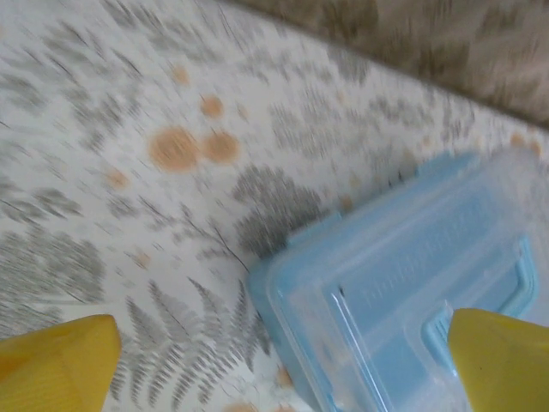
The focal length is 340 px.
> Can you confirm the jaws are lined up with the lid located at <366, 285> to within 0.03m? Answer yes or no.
No
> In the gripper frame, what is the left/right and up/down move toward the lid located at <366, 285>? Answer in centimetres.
Right by 5.3cm, then down by 6.2cm
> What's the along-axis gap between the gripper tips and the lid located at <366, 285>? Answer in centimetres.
9.5cm
